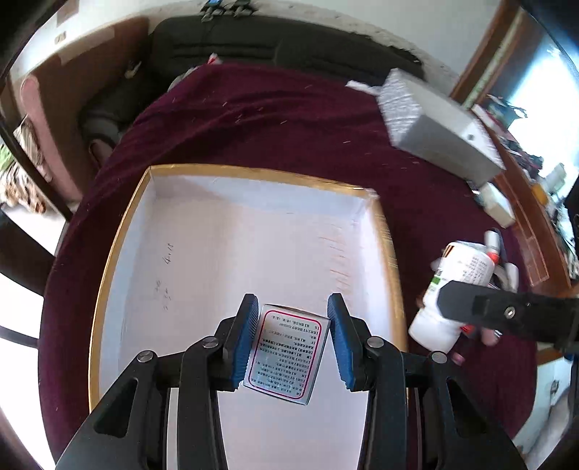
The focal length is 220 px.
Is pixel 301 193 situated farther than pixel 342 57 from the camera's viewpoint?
No

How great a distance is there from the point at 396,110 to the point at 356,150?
0.175 m

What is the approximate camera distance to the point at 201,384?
0.053 metres

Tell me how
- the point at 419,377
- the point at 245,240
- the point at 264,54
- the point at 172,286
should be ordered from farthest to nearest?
the point at 264,54
the point at 245,240
the point at 172,286
the point at 419,377

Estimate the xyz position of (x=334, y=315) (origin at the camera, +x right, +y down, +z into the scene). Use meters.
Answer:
(0.021, 0.033, 0.098)

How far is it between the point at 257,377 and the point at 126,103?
1.194 m

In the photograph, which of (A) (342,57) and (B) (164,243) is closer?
(B) (164,243)

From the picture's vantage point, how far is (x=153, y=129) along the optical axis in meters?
0.225

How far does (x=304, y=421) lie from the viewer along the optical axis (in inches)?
5.23

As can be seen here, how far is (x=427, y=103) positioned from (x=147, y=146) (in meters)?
0.579

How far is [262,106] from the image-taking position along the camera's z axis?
0.958ft

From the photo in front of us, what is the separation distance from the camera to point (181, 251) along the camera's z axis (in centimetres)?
17.2

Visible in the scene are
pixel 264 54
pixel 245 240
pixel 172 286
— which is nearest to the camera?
pixel 172 286

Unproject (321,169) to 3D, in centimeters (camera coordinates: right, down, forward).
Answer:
(3.9, -9.2, 25.7)

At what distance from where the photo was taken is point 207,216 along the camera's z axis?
19.2cm

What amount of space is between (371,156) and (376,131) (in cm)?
8.7

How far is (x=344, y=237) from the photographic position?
0.701ft

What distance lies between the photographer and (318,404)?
0.141 meters

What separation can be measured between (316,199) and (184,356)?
17.7 cm

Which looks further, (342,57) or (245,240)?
(342,57)

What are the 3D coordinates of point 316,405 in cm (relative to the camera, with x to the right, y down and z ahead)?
(2.1, 12.6, 14.0)

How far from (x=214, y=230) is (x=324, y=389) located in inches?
6.41

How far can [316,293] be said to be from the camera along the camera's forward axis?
0.601ft
